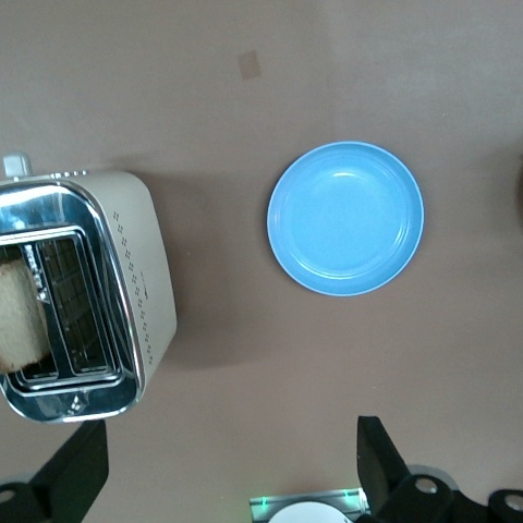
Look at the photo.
Operator: Is the blue plate located at 347,204 sitting left or right of the toaster in the photo?
Robot: right
Operator: quick one: in the image, would the toast slice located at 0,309 go down or up to get to the blue plate located at 347,204?
Robot: up
Operator: Is it necessary for the toast slice to move right to become aligned with the motionless gripper? Yes or no?
Robot: yes
Operator: Up or down: which image direction moves the gripper toward the toaster?
Robot: up
